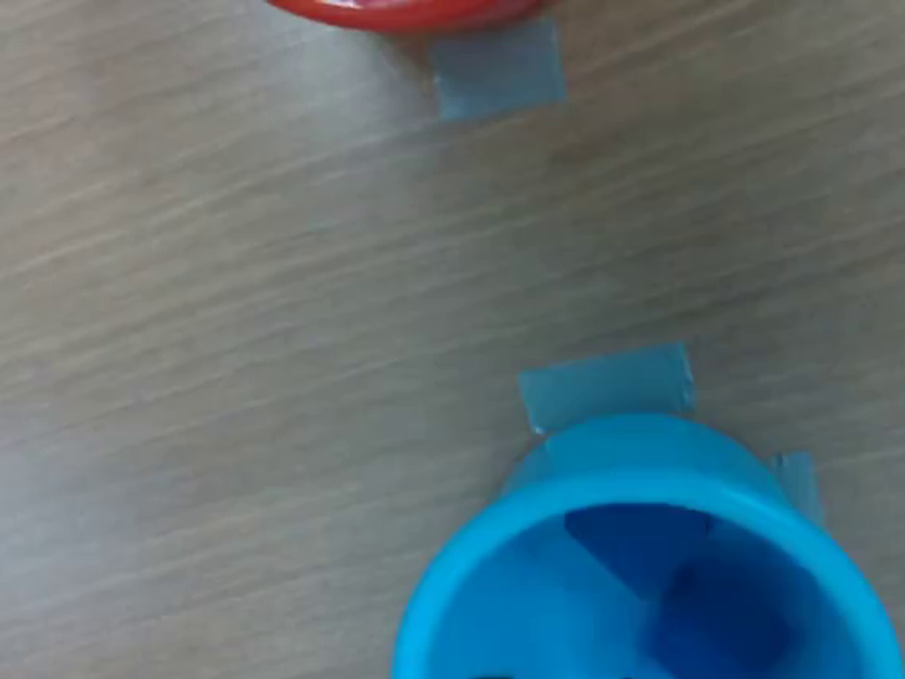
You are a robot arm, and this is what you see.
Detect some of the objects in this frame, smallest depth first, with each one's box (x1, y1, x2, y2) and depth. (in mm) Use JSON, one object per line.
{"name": "clear tape piece", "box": [430, 16, 566, 120], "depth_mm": 240}
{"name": "clear tape piece", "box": [518, 342, 695, 433], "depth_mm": 252}
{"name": "clear tape piece", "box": [772, 451, 825, 527], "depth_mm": 253}

